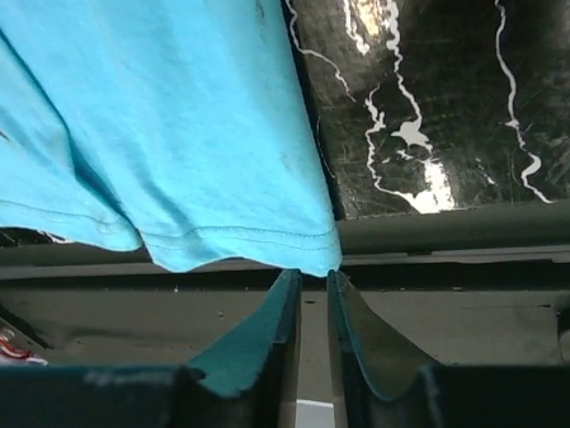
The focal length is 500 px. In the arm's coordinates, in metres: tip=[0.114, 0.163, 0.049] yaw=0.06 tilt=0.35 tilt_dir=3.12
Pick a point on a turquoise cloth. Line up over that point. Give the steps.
Turquoise cloth: pixel (103, 85)
Where the gripper would land: (354, 188)
Offset right in the picture ≈ -0.090 m
Offset up in the picture ≈ 0.027 m
Picture right, in the arm's axes = (cos(yaw), sin(yaw)) = (cos(0.06), sin(0.06)) = (0.998, 0.060)
Picture up, in the arm's axes = (-sin(yaw), cos(yaw)) = (-0.060, 0.998)
Move = offset right * picture right + offset up * picture up = -0.090 * (0.998, 0.060) + 0.027 * (-0.060, 0.998) = (-0.091, 0.022) m
Goal = tip + move = (0.114, 0.163) + (-0.091, 0.022) = (0.023, 0.185) m
Distance to move = sqrt((-0.091)^2 + 0.022^2) = 0.094 m
Already lined up (within 0.02 m)? 0.094 >= 0.02, so no
